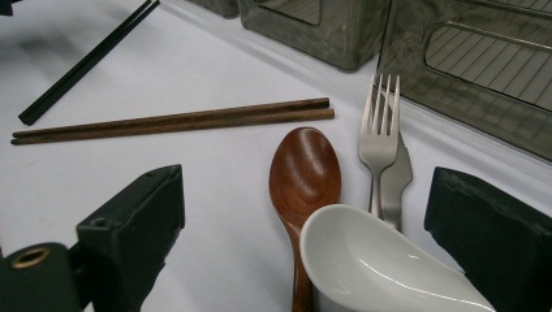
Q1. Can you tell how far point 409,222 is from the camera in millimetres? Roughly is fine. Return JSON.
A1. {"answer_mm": 149}

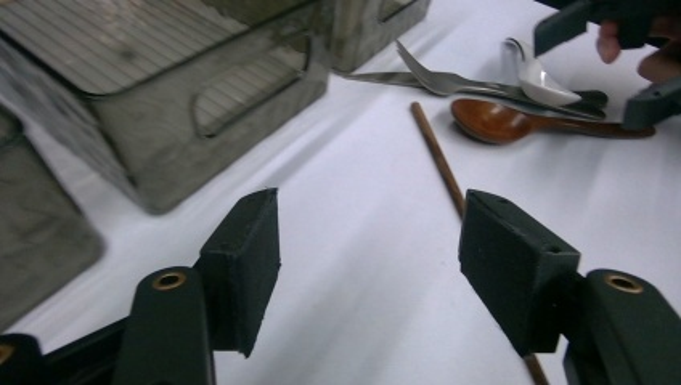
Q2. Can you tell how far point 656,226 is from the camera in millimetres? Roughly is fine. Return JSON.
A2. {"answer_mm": 225}

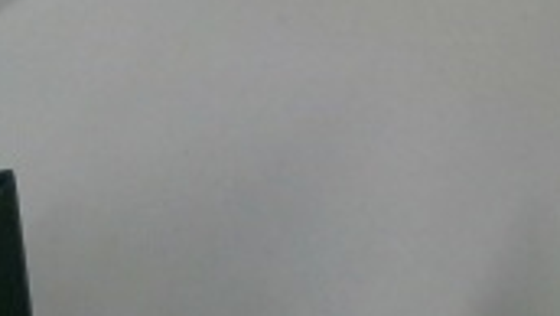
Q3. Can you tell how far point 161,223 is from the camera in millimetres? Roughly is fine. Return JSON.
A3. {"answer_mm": 148}

